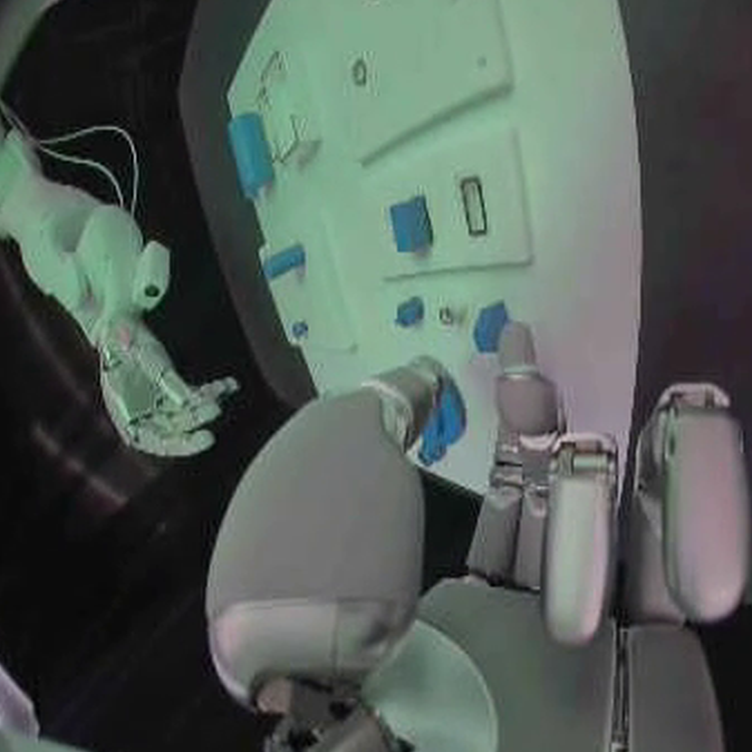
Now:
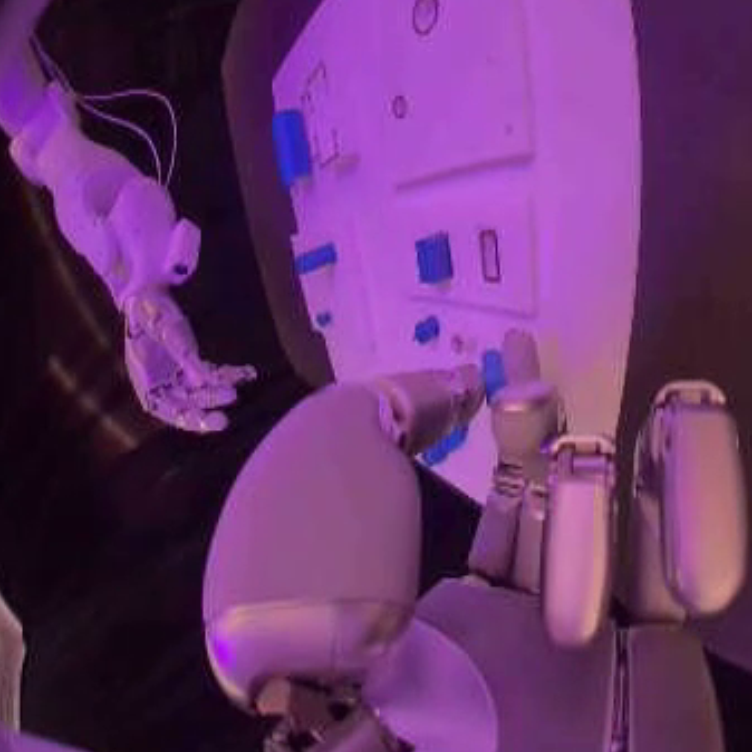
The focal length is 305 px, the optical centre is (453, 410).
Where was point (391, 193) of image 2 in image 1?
[358, 169]
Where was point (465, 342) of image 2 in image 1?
[454, 312]
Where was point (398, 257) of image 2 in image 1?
[371, 237]
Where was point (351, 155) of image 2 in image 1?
[313, 140]
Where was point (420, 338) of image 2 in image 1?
[403, 321]
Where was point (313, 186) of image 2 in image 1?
[276, 187]
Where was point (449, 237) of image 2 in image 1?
[426, 199]
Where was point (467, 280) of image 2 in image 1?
[451, 240]
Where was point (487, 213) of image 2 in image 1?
[466, 160]
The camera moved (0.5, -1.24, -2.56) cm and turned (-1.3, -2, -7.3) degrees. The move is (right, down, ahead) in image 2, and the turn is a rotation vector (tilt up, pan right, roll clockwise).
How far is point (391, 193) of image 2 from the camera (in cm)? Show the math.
In image 1: (358, 169)
Lens distortion: too large to triangulate
Estimated depth ≈ 19.6 cm
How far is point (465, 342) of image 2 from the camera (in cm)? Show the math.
In image 1: (454, 312)
Lens distortion: too large to triangulate
Estimated depth ≈ 19.8 cm
